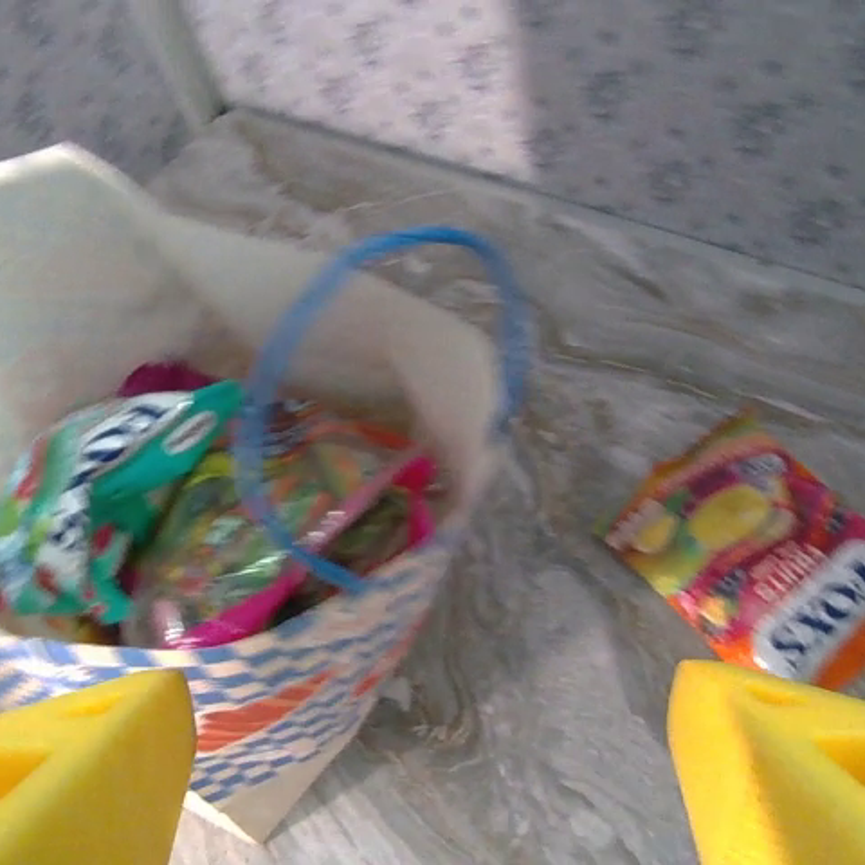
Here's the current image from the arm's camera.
Would the bag @ (8,307) remain out ahead of the end effector after it moves 60cm forward?
No

Approach-axis distance from fingertips to the teal-white packet @ (98,491), please.
18.4cm

In the photo, does the small orange packet @ (764,555) appear to the left of the hand?
No

depth from camera for the small orange packet @ (764,555)
40.6cm

